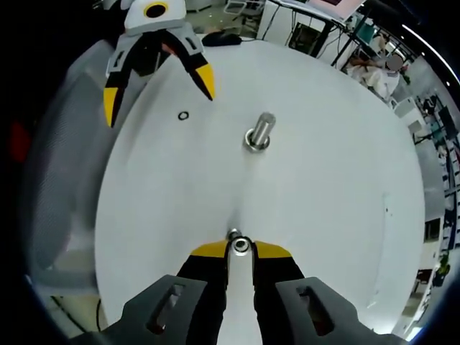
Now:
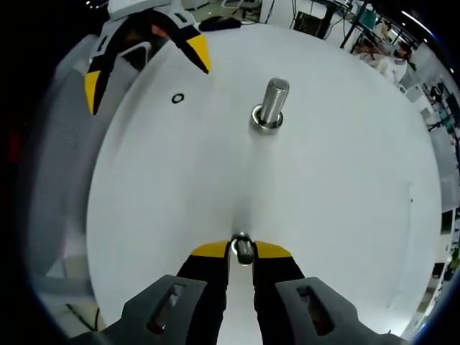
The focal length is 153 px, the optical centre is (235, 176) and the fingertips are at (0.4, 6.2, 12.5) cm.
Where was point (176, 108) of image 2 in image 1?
[181, 125]
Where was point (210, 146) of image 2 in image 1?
[211, 161]
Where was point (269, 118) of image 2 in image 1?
[258, 141]
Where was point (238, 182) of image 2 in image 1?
[232, 191]
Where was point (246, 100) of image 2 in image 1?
[241, 120]
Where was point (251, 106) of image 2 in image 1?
[245, 128]
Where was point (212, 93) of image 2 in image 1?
[214, 114]
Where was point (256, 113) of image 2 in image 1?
[249, 136]
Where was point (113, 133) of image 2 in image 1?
[123, 141]
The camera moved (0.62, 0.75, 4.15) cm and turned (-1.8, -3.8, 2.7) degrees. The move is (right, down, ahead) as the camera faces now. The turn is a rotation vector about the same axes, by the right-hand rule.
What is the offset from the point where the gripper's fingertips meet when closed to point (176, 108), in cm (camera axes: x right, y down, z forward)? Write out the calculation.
Match in image 1: (181, 125)
Lens distortion: too large to triangulate
Estimated depth ≈ 17.2 cm
Right of the camera ≈ -7.6 cm
Down from the camera ≈ -8.6 cm
Offset = (right, down, depth) - fingertips = (-7.6, -8.6, 17.2) - (0.4, 6.2, 12.5) = (-8.0, -14.8, 4.7) cm
Between the fingers? no
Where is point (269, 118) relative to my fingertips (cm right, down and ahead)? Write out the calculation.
Match in image 1: (258, 141)
Lens distortion: too large to triangulate
Estimated depth ≈ 14.4 cm
Right of the camera ≈ 3.4 cm
Down from the camera ≈ -5.8 cm
Offset = (right, down, depth) - fingertips = (3.4, -5.8, 14.4) - (0.4, 6.2, 12.5) = (3.0, -12.0, 1.9) cm
Between the fingers? no
